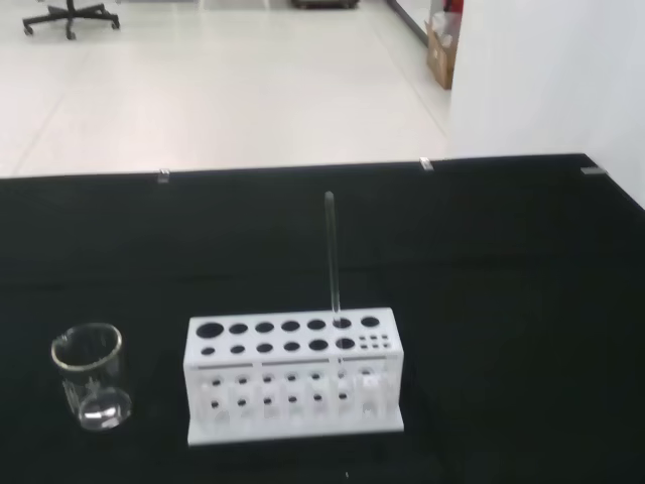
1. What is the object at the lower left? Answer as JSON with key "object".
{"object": "glass beaker"}
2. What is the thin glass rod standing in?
The white rack
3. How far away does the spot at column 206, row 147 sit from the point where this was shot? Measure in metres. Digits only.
2.827
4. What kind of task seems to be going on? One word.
Labwork
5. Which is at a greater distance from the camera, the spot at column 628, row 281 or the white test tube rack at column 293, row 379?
spot at column 628, row 281
